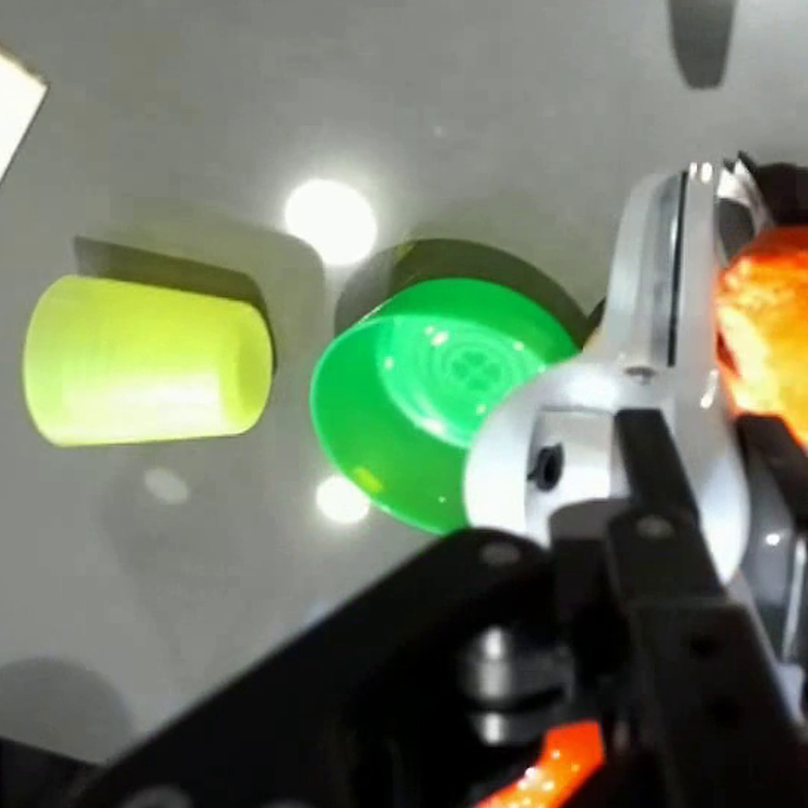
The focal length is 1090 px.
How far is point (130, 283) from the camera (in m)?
0.499
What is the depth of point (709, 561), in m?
0.121
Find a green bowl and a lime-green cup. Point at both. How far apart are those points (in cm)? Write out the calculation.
Green bowl: at (389, 438), depth ≈ 49.2 cm
Lime-green cup: at (147, 357), depth ≈ 44.8 cm
Gap across the image ≈ 10.2 cm
Depth gap = 49.2 - 44.8 = 4.4 cm
Distance = sqrt(gap across the image^2 + depth gap^2) = sqrt(10.2^2 + 4.4^2) = 11.1 cm
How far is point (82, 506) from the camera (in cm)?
61.4
